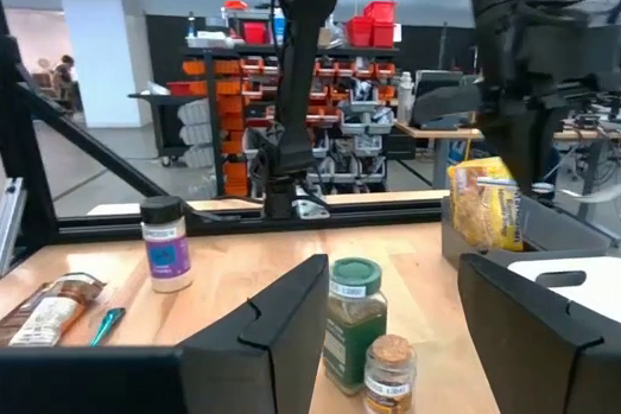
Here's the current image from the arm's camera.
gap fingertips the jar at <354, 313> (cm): 20.3
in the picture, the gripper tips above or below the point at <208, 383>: above
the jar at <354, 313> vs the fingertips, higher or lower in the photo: lower
